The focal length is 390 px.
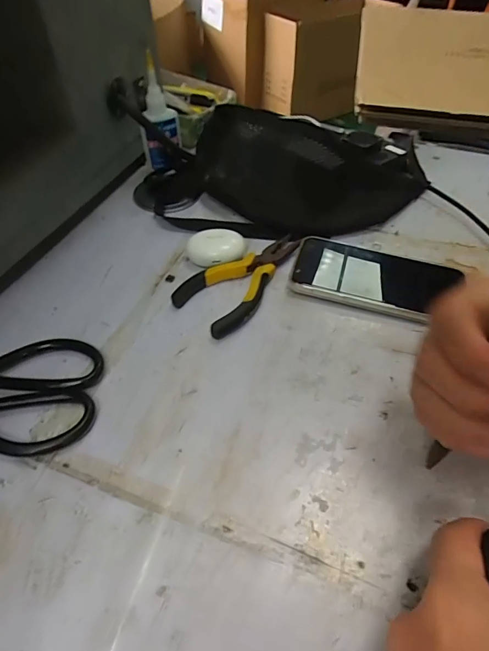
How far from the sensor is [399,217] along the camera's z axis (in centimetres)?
45.8

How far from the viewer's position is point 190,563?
0.775 feet

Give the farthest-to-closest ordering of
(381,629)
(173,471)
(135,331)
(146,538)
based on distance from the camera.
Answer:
(135,331), (173,471), (146,538), (381,629)

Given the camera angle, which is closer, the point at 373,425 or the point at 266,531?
the point at 266,531

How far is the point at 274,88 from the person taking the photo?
7.554ft

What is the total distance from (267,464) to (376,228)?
302 millimetres

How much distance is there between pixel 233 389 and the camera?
1.023 ft

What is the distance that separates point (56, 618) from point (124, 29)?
53.4 centimetres

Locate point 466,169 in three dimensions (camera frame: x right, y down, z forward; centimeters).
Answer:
(30.1, -21.2, 53.6)

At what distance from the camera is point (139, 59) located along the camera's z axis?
0.474 meters

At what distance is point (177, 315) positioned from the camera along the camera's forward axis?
365 mm

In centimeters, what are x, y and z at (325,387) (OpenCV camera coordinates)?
(6.5, 5.0, 31.5)

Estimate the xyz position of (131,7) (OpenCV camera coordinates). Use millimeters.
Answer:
(-123, -347, 430)

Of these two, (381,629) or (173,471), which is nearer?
(381,629)

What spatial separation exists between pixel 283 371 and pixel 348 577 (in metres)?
0.148

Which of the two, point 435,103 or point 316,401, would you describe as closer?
point 316,401

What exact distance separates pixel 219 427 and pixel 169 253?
0.209 m

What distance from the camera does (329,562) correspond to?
0.237 m

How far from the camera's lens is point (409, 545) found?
9.54 inches

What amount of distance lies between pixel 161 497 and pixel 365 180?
399 mm

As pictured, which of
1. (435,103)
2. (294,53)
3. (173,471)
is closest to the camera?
(173,471)

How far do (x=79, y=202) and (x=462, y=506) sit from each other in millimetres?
456

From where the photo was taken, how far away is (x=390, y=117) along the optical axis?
58.6cm
